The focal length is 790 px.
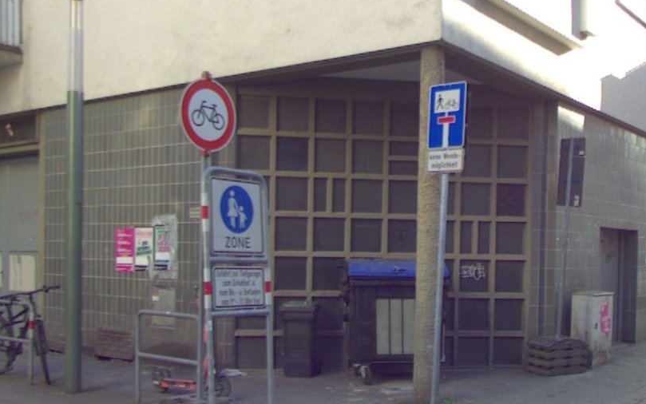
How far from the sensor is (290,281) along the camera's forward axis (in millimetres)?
10385

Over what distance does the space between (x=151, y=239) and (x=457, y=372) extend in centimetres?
449

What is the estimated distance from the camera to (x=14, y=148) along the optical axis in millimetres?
13363

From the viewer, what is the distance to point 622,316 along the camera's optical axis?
13.7 meters

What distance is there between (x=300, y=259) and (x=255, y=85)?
225 cm

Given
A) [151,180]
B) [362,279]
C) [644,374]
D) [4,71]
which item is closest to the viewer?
[362,279]

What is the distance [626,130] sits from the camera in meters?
13.0

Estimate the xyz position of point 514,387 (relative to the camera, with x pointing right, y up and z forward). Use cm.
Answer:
(223, -207, 899)

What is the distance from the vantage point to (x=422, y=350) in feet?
26.6

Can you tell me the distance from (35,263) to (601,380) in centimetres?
927

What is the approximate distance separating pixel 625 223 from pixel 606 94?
2260 millimetres

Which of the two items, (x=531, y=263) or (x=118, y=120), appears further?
(x=118, y=120)

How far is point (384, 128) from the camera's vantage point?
10.6 metres

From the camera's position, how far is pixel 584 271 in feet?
37.6

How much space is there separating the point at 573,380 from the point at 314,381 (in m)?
3.19

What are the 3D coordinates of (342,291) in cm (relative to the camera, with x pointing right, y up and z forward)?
(26, -113, 1026)

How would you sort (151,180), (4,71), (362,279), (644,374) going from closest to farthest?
(362,279) < (644,374) < (151,180) < (4,71)

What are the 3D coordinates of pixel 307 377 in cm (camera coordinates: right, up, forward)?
(-18, -208, 969)

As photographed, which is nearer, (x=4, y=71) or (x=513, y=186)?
(x=513, y=186)

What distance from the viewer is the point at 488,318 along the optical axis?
10.6 metres

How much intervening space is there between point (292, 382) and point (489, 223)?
3.46 metres

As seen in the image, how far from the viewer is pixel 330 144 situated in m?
10.5

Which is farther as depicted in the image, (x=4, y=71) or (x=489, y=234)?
(x=4, y=71)
